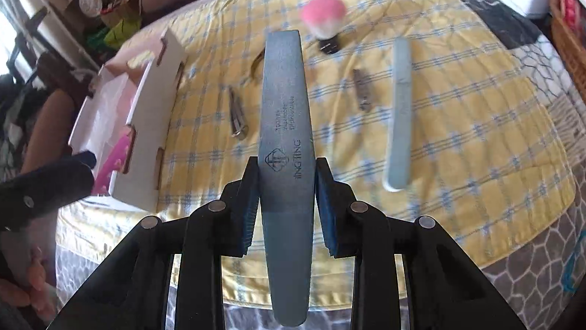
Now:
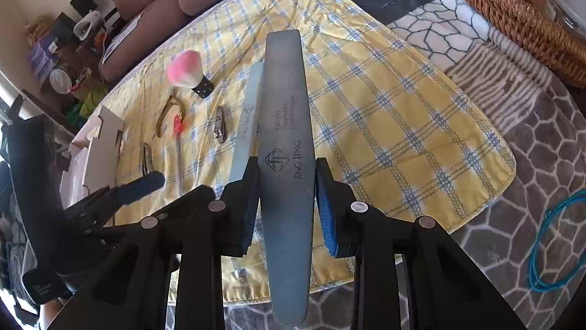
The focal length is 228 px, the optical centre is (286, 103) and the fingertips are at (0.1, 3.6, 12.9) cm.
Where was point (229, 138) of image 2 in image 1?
[376, 108]
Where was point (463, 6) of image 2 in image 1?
[556, 59]
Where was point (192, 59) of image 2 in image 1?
[341, 6]
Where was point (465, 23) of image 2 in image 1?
[555, 73]
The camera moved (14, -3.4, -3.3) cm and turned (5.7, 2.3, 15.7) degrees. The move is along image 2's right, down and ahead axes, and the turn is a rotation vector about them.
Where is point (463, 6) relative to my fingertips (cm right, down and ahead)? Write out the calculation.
Match in image 1: (556, 59)
Lens distortion: too large to triangulate
Depth ≈ 19.4 cm
Right of the camera ≈ 21.2 cm
Down from the camera ≈ -11.8 cm
Offset = (right, down, depth) - fingertips = (21.2, -11.8, 19.4) - (0.1, 3.6, 12.9) = (21.1, -15.4, 6.5) cm
Would the fingertips close on that exact spot? no
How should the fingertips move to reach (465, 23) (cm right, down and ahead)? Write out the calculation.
Match in image 1: (555, 73)
Lens distortion: too large to triangulate
Depth ≈ 19.2 cm
Right of the camera ≈ 20.8 cm
Down from the camera ≈ -9.4 cm
Offset = (right, down, depth) - fingertips = (20.8, -9.4, 19.2) - (0.1, 3.6, 12.9) = (20.7, -13.0, 6.3) cm
Would the fingertips close on that exact spot? no
